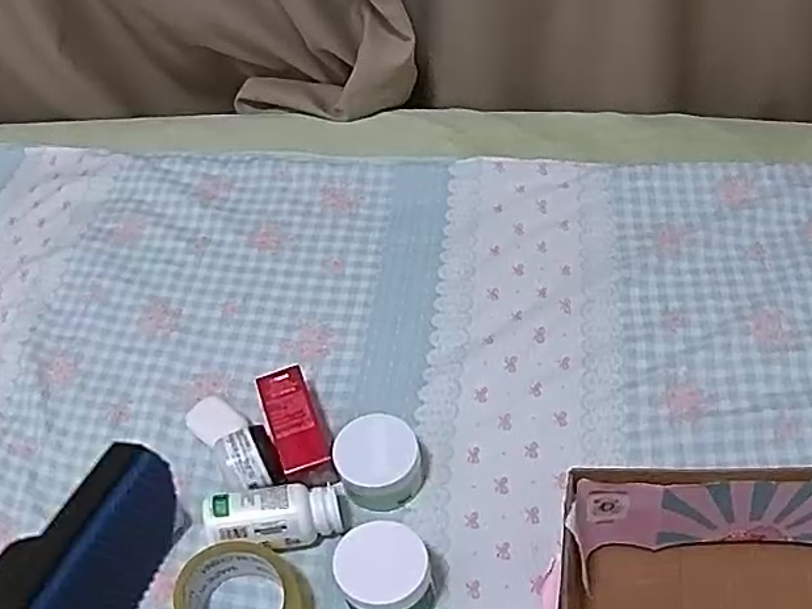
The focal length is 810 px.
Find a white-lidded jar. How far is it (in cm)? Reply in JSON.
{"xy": [375, 453], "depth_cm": 58.8}
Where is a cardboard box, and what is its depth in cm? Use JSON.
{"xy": [718, 595], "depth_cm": 51.8}
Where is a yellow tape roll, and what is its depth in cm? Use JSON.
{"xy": [235, 559], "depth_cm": 53.6}
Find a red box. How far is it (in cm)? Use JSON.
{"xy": [287, 405], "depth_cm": 61.9}
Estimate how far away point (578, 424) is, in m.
0.644
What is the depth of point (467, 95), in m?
1.025
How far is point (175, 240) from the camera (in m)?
0.805
